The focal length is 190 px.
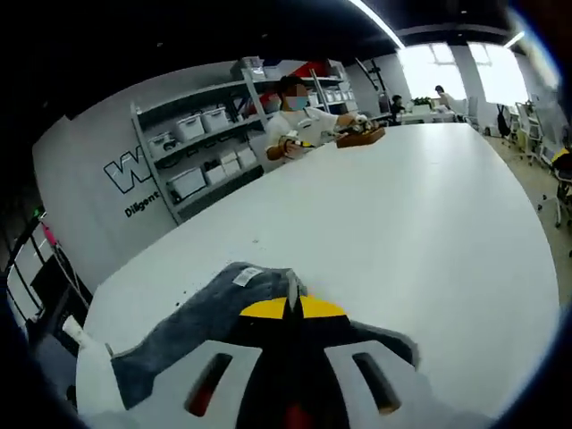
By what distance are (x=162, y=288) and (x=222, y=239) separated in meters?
0.217

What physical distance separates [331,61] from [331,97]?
1.773 meters

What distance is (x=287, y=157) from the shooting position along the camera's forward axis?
1.340 metres

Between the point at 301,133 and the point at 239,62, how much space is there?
194.3 cm

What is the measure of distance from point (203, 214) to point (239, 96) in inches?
104.26

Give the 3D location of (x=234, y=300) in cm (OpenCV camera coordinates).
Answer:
(-7.9, 12.2, 24.4)

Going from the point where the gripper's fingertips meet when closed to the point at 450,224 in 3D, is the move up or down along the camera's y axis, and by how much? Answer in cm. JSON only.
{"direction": "up", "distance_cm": 3.4}

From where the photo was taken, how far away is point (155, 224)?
1.999m

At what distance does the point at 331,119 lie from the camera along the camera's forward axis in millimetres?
1398

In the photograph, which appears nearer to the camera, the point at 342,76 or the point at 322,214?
the point at 322,214

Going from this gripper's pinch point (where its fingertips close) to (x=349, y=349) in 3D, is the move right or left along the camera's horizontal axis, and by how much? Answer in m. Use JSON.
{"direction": "right", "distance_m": 0.026}

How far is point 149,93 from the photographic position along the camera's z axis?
5.388ft

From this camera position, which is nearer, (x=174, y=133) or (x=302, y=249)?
(x=302, y=249)

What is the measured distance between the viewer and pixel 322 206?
47.2cm

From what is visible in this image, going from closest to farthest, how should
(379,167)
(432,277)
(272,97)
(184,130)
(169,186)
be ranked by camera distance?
1. (432,277)
2. (379,167)
3. (184,130)
4. (169,186)
5. (272,97)

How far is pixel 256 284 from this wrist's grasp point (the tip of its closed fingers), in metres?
0.154

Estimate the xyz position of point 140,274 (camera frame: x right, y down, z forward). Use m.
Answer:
(-0.515, 0.206, 0.481)

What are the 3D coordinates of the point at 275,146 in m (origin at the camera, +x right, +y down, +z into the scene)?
(-0.102, -0.506, 1.327)

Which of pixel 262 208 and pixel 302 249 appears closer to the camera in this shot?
pixel 302 249

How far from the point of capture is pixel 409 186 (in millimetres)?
403

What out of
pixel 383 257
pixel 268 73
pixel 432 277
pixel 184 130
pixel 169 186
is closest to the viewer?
pixel 432 277

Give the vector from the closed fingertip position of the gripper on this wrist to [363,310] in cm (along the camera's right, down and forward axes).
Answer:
(9.0, 6.2, 6.7)

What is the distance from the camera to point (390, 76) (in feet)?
12.795

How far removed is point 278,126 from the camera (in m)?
1.296

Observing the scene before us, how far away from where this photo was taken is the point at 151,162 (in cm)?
142.1

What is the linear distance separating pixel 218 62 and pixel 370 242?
349.0 cm

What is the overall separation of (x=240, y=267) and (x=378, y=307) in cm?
22.5
